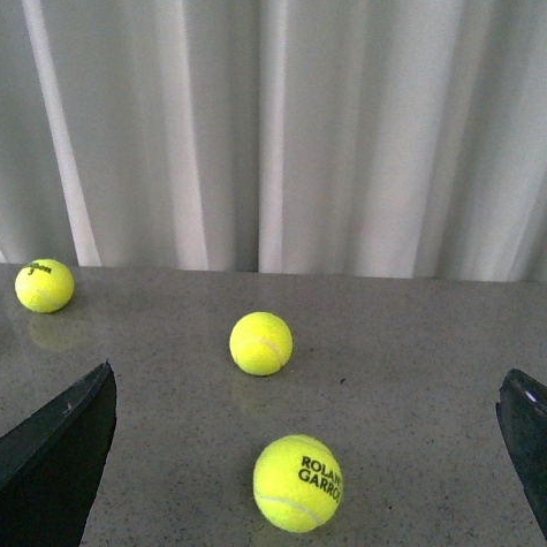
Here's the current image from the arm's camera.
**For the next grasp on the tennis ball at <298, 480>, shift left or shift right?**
That's right.

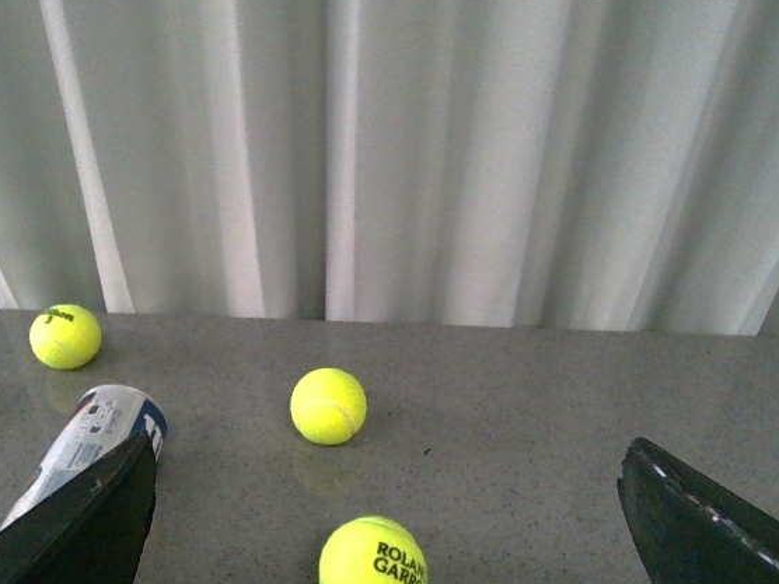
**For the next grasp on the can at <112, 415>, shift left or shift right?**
That's left.

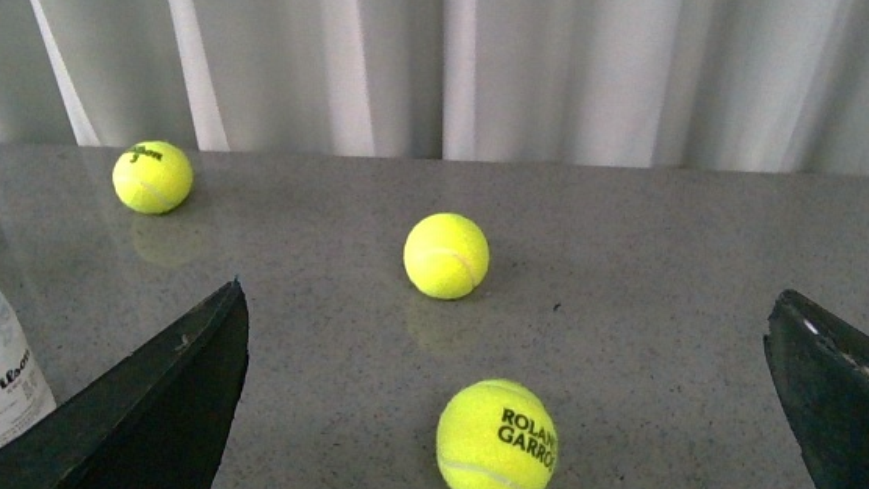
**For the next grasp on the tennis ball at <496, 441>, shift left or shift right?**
That's right.

